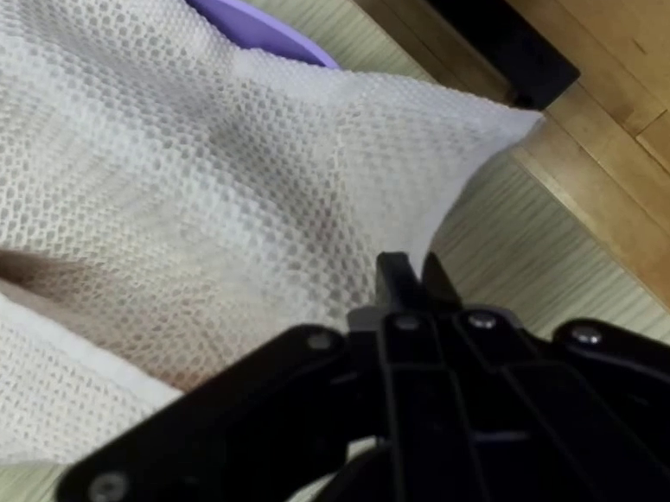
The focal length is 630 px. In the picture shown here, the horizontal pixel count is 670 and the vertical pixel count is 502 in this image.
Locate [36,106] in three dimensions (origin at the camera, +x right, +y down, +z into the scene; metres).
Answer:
(-0.105, -0.051, 0.214)

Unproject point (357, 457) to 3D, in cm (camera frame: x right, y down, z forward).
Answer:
(0.3, 3.1, 9.7)

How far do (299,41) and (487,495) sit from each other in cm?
19.4

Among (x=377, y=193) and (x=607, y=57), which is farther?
(x=607, y=57)

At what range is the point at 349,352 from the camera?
0.13m

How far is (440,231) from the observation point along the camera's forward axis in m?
0.27

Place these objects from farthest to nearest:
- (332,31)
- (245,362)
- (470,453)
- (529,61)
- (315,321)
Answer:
(529,61)
(332,31)
(315,321)
(245,362)
(470,453)

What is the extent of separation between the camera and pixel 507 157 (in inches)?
10.62

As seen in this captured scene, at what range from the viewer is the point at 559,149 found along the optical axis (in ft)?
3.17

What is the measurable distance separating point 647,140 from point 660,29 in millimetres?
159

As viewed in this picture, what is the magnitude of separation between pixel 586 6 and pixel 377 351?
976mm

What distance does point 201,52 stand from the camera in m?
0.24

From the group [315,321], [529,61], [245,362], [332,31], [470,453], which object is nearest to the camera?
[470,453]

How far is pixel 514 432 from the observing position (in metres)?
0.10

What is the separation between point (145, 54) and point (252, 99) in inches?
1.84

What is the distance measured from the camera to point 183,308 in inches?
8.39

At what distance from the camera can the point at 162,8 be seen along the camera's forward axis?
0.24m

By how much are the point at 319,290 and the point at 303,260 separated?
0.01 metres

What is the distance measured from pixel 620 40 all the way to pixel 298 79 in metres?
0.87

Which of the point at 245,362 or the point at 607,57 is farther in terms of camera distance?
the point at 607,57

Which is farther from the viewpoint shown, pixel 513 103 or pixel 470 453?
pixel 513 103

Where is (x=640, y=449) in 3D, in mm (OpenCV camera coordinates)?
(40, 26, 87)

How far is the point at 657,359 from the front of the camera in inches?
4.56
